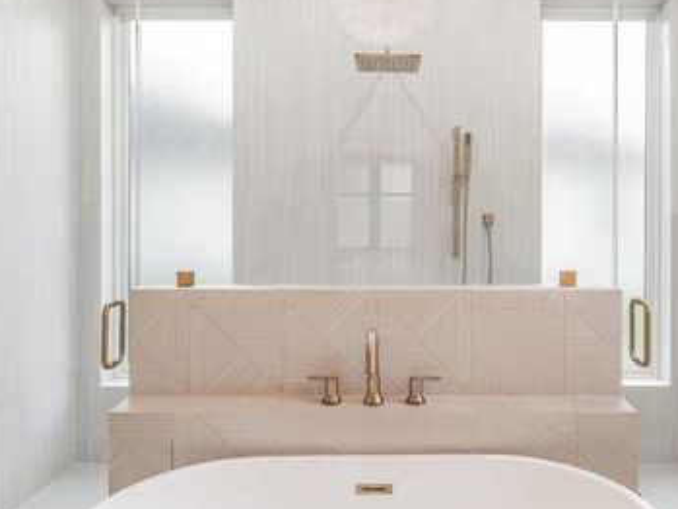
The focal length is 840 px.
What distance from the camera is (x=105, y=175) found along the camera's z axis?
8.54ft

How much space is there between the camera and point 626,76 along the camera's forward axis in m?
2.49

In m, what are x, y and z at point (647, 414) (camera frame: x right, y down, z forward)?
(0.98, 0.50, 2.63)

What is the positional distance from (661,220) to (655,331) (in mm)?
347

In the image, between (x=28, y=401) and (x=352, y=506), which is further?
(x=28, y=401)

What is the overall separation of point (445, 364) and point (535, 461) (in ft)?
1.35

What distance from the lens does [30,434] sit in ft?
9.47

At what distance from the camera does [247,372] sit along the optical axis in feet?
8.59

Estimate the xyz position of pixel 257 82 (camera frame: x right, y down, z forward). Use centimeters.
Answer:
(-24, -53, 257)

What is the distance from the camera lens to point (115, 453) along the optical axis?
2.47 m

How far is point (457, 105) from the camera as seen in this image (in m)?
2.52

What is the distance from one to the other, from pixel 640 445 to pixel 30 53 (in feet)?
7.24

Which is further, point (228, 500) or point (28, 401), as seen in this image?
point (28, 401)

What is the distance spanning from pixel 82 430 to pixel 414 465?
1.13m

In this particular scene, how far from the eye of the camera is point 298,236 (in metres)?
2.58

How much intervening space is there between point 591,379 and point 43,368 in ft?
5.67

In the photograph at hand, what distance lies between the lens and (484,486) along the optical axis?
7.67 ft

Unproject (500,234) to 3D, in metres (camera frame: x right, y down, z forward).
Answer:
(0.50, -0.07, 2.55)

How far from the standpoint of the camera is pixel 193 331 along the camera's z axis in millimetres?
2625

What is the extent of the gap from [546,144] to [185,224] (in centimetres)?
113
